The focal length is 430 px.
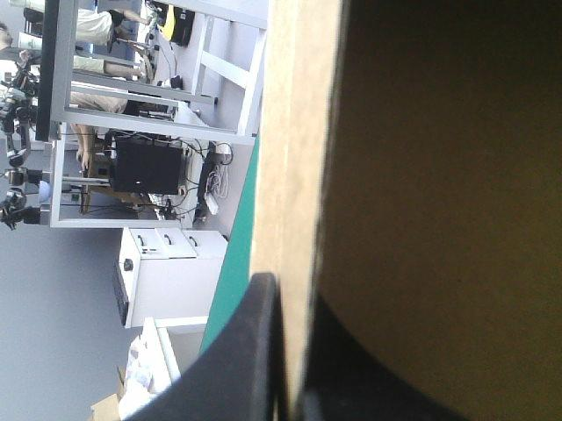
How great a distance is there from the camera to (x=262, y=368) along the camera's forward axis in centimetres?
7.3

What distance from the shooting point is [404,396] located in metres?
0.06

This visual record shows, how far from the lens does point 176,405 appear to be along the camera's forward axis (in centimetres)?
6.2

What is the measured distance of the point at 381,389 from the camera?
0.07m

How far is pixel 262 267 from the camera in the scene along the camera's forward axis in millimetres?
135

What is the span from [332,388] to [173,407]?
0.077ft

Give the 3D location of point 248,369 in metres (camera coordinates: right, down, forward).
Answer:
(-0.005, 0.030, 0.072)

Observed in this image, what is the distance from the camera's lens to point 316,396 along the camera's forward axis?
0.06m

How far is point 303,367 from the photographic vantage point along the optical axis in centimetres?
7.3

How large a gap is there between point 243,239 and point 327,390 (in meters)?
0.53

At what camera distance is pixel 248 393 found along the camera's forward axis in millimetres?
65

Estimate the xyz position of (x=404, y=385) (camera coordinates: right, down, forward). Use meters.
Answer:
(0.019, 0.030, 0.067)

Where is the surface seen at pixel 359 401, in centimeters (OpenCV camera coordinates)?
(1.2, 3.0, 6.2)

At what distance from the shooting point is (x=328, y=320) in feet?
0.29
